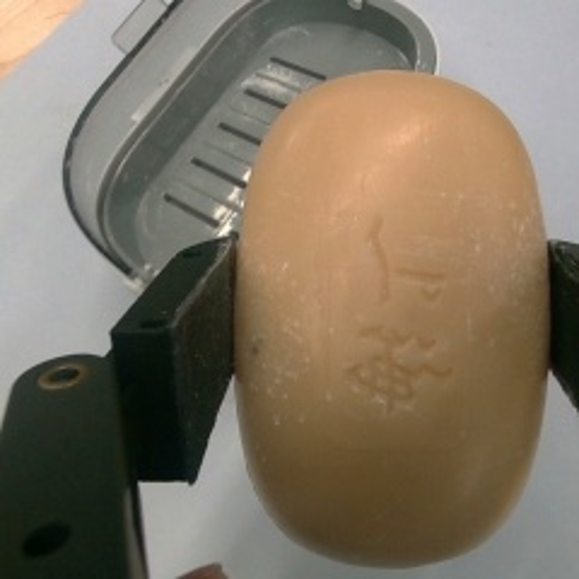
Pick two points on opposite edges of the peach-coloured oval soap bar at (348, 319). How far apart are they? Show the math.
Physical span ≈ 5.3 cm
Opposite edges: (237, 319), (546, 319)
Span in pixels = 546 − 237 = 309 px
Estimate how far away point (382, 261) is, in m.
0.080
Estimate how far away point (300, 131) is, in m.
0.092
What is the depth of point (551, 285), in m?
0.097
